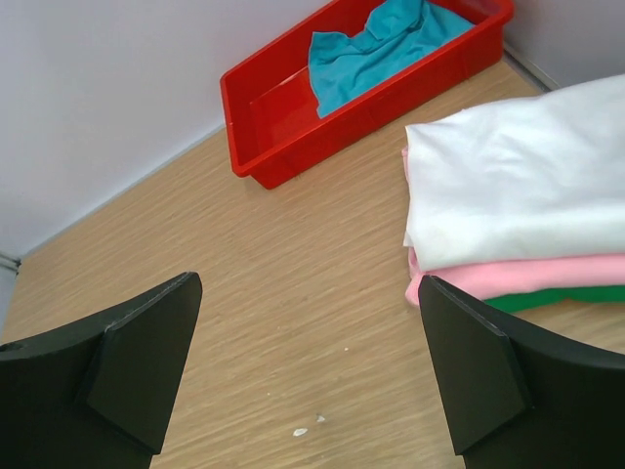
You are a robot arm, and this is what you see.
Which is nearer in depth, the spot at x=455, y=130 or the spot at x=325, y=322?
the spot at x=455, y=130
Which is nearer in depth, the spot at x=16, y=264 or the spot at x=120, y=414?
the spot at x=120, y=414
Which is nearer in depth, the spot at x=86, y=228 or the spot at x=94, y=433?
the spot at x=94, y=433
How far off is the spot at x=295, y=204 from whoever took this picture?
59.6cm
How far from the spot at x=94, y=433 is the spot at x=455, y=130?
41.5cm
